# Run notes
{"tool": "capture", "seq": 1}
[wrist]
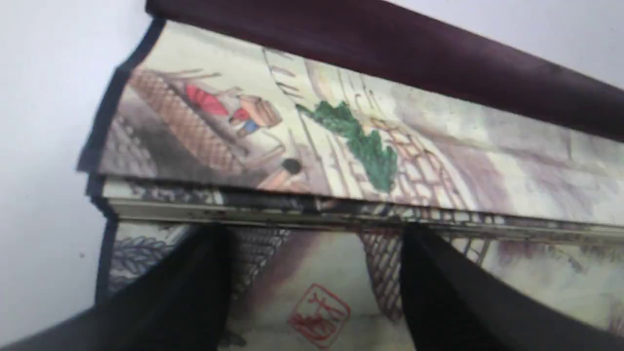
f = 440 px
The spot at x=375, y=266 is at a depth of 5.0 inches.
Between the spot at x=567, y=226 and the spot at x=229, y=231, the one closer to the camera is the spot at x=229, y=231.
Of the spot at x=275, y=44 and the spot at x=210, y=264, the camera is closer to the spot at x=210, y=264.
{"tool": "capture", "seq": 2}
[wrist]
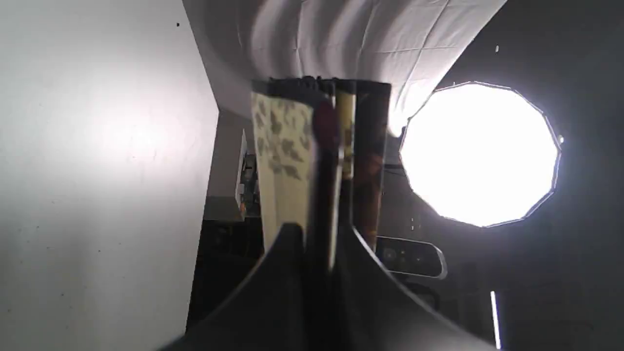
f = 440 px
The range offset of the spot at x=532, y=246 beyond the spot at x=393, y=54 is 93.1 inches.
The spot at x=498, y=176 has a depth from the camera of 132.5 inches.
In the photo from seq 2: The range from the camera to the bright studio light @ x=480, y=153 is 131.9 inches.
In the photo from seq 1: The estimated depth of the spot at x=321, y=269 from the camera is 4.8 inches.
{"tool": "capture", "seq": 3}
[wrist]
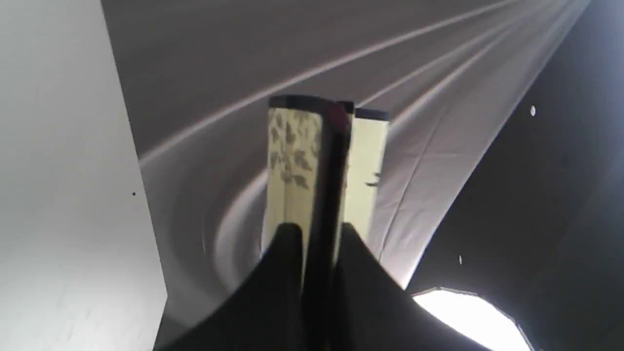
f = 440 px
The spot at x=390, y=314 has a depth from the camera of 2.9 inches.
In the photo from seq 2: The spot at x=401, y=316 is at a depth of 2.8 inches.
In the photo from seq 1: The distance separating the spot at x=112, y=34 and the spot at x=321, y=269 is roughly 3.6 inches.
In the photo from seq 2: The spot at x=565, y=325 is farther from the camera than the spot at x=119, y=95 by 152.7 inches.
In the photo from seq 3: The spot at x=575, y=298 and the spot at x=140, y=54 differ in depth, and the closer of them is the spot at x=140, y=54.
